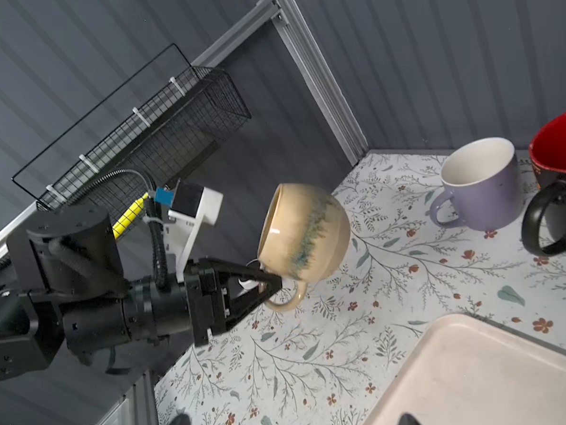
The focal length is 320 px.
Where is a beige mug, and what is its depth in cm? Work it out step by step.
Position in the image: (306, 236)
Endpoints: (260, 239), (342, 260)
Size in the image = √((342 − 260)² + (260 − 239)²) = 85 px
True size ≈ 8.9 cm
Depth = focal length × true size / size in the image = 320 × 8.9 / 85 = 33.5 cm
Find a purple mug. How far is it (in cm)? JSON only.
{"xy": [480, 210], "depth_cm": 40.6}
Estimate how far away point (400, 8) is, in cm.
50.1
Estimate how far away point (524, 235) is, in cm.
31.2
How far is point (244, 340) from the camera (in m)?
0.60
